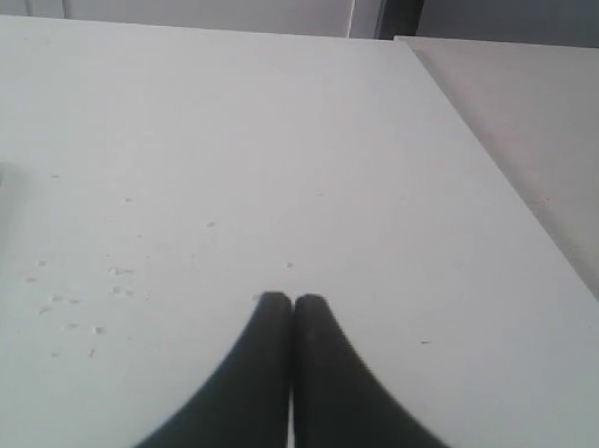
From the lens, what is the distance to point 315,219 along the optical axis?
41.0 cm

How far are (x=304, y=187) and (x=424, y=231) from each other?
3.73 inches

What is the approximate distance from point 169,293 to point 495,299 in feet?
0.636

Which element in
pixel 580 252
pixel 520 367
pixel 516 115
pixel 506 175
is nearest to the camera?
pixel 520 367

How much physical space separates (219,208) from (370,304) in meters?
0.127

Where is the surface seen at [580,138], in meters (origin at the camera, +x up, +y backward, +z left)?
(0.081, -0.550, -0.265)

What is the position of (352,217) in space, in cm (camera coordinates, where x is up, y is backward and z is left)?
(0.5, -41.7, -3.8)

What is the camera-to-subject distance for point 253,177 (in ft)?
1.440

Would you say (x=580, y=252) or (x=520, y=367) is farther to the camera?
(x=580, y=252)

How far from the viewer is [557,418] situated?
294 millimetres

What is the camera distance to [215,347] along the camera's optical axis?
12.10 inches

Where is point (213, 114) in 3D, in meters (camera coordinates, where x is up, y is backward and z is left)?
(0.098, -0.511, 0.077)

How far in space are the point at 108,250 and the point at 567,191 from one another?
35.6 centimetres

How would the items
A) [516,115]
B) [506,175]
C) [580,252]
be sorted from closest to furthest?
[580,252], [506,175], [516,115]

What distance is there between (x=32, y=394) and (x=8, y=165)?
0.672ft

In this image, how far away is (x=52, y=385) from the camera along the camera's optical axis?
28.2 centimetres

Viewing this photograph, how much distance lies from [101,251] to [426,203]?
9.27 inches

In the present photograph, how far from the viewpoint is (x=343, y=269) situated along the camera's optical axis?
372mm

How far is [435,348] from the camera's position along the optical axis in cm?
32.2

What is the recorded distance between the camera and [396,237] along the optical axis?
1.324 feet

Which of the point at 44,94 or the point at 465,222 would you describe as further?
the point at 44,94

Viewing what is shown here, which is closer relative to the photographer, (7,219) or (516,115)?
(7,219)

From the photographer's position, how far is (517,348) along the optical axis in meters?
0.327
